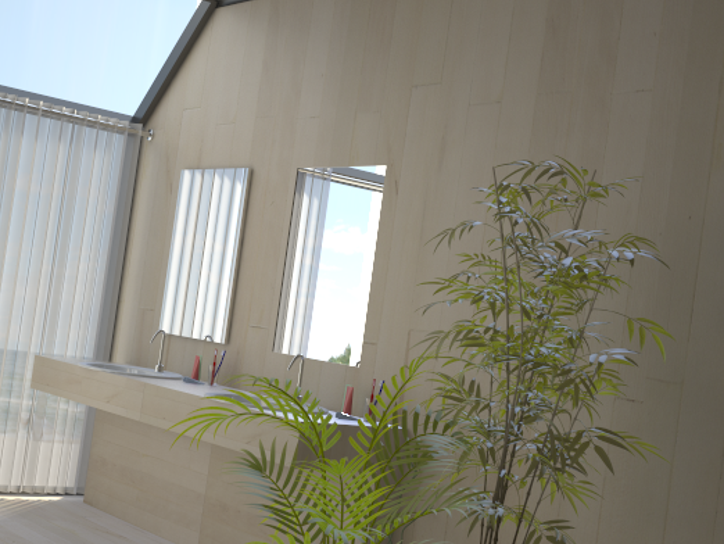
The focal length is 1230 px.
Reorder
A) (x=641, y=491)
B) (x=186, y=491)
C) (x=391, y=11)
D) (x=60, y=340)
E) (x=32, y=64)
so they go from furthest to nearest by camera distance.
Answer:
1. (x=32, y=64)
2. (x=60, y=340)
3. (x=186, y=491)
4. (x=391, y=11)
5. (x=641, y=491)

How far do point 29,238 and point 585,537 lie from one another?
3.60m

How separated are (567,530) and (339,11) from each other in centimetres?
266

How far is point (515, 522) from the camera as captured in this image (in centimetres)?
403

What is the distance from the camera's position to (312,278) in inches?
218

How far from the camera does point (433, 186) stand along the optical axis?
16.3ft

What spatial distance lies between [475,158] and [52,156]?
2738 millimetres

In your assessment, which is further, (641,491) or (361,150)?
(361,150)

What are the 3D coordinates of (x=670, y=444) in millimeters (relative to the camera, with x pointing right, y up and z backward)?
(984, -551, -3915)

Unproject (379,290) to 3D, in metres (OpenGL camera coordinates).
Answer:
(0.07, -0.08, -5.15)

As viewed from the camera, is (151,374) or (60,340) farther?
(60,340)

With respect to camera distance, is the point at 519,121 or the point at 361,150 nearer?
the point at 519,121

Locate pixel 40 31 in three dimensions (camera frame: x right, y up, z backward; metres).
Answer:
(-4.29, 3.22, -16.41)

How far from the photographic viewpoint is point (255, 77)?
20.1 ft

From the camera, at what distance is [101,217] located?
22.1 feet

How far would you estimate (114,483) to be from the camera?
6425 mm

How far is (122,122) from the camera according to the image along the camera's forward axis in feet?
22.3

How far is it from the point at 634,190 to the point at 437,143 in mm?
1055

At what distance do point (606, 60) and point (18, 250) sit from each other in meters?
3.45

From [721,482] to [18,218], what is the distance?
407 centimetres

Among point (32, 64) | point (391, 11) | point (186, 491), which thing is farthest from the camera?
point (32, 64)

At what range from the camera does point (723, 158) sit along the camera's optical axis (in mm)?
3905

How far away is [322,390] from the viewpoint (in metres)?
5.37
